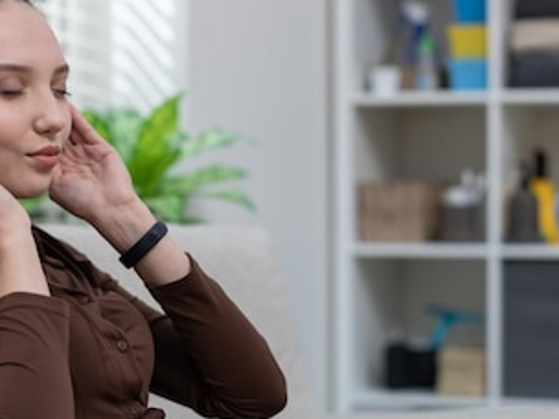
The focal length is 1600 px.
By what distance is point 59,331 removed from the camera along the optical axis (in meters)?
1.48

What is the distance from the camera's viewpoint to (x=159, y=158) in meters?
2.99

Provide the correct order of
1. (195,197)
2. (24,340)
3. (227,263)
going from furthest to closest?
(195,197) > (227,263) > (24,340)

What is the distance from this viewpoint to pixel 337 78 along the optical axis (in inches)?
172

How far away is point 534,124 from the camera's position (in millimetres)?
4712

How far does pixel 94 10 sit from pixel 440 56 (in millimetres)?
1540

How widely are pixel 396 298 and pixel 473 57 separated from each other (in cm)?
84

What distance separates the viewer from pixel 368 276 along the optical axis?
4.54m

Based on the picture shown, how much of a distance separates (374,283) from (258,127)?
84 cm

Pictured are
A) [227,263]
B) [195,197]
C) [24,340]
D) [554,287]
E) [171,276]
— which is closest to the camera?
[24,340]

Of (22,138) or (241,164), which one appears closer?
(22,138)

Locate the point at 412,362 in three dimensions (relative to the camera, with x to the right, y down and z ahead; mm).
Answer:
(379, 436, 4546)

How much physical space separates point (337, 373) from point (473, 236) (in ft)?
1.77

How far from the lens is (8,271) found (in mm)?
1498

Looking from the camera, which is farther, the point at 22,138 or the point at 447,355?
the point at 447,355

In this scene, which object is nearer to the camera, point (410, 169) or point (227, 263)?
point (227, 263)

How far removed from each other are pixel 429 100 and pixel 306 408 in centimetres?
211

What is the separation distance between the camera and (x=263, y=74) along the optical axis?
157 inches

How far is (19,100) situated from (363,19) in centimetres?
299

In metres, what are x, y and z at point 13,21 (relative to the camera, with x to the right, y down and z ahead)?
(-0.26, -0.19, 1.60)

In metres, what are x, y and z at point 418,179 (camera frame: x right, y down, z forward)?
(0.42, -0.09, 4.83)

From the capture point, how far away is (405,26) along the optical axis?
15.0ft

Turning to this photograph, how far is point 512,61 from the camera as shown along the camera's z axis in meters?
4.33
